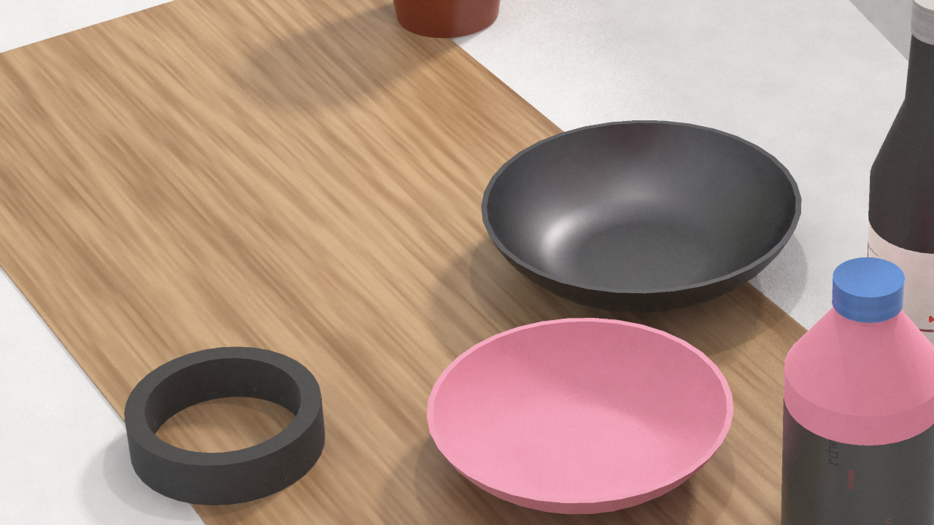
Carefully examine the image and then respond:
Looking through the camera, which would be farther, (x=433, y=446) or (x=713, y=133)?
(x=713, y=133)

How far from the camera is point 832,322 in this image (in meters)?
1.13

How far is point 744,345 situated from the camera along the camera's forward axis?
1.35m

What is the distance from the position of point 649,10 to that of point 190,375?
464 mm

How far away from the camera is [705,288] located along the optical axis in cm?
132.9

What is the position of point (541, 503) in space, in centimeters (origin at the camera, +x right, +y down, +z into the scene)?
(3.4, 10.9, 120.7)

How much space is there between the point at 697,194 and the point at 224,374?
0.29 m

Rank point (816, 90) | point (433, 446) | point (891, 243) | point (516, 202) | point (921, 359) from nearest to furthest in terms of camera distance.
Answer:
point (921, 359) < point (891, 243) < point (433, 446) < point (516, 202) < point (816, 90)

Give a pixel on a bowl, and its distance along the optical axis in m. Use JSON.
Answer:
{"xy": [641, 214], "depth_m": 1.447}

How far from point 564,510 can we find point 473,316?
194 mm

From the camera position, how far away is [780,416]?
129.8 cm

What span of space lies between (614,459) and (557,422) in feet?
0.13

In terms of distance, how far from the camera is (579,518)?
1.24 m

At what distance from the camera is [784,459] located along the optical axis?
1.17 meters

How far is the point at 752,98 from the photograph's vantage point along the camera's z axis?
1.55 m

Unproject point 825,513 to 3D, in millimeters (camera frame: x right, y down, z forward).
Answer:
(155, 109, 1154)

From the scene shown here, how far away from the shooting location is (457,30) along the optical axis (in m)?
1.62

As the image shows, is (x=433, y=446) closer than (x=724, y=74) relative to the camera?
Yes
